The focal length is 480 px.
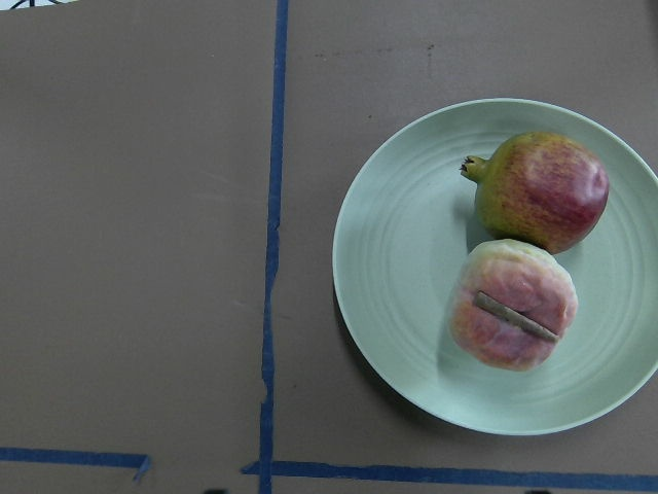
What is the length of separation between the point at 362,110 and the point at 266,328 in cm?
19.1

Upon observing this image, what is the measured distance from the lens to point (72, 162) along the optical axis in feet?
1.379

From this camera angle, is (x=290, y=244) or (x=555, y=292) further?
(x=290, y=244)

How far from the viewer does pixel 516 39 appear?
0.379m

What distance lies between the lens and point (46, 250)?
407 mm

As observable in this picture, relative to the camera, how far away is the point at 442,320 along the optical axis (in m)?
0.341

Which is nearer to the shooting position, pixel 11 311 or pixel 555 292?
pixel 555 292

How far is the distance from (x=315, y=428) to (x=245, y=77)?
0.292m

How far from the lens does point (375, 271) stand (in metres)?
0.350

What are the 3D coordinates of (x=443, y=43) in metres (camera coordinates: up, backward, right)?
(0.165, -0.388, 0.093)

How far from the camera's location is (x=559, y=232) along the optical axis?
28.4cm

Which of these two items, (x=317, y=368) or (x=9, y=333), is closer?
(x=317, y=368)

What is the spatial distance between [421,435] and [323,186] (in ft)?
0.651

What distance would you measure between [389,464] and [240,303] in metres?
0.160

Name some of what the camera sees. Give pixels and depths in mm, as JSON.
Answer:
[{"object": "pomegranate", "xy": [539, 190], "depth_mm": 278}]

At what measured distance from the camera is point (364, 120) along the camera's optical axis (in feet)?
1.265

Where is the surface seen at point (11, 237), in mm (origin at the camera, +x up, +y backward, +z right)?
(7, -415, -279)

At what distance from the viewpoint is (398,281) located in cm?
34.9
